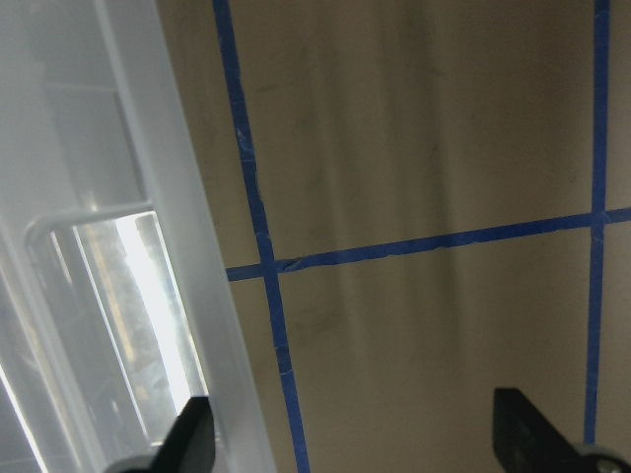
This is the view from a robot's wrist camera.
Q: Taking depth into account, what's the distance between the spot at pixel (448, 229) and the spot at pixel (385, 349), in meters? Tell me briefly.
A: Going straight from the spot at pixel (448, 229) to the spot at pixel (385, 349) covers 0.102 meters.
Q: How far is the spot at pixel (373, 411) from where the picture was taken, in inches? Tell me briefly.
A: The range from the camera to the spot at pixel (373, 411) is 14.1 inches.
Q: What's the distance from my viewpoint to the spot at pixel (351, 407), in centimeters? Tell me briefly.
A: The distance between the lens and the spot at pixel (351, 407) is 35.7 centimeters.
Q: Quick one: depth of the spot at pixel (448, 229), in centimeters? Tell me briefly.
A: The range from the camera to the spot at pixel (448, 229) is 32.2 centimeters.
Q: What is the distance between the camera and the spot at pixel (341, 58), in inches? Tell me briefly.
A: The estimated depth of the spot at pixel (341, 58) from the camera is 11.3 inches.
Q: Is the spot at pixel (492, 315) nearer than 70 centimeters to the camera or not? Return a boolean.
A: true
